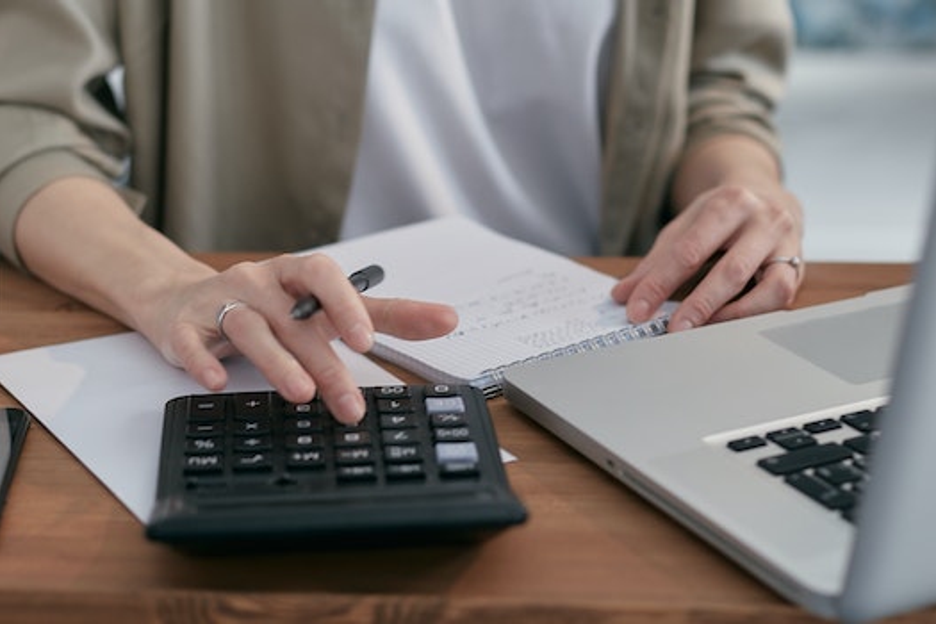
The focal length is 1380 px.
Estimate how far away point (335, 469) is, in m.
0.597
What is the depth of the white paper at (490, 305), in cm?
88.2
